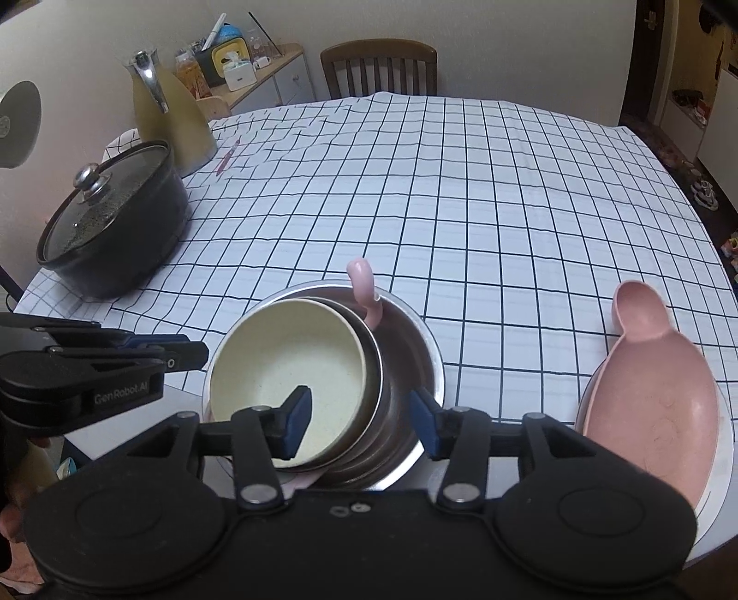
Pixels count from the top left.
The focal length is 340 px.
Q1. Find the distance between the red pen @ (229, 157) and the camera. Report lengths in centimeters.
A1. 57.9

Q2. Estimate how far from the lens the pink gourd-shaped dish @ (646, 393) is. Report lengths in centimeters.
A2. 21.2

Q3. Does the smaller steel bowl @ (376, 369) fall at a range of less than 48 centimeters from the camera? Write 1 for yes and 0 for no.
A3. 1

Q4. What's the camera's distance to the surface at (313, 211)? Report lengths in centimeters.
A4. 43.8

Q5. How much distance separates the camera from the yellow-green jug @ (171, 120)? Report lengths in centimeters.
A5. 48.3

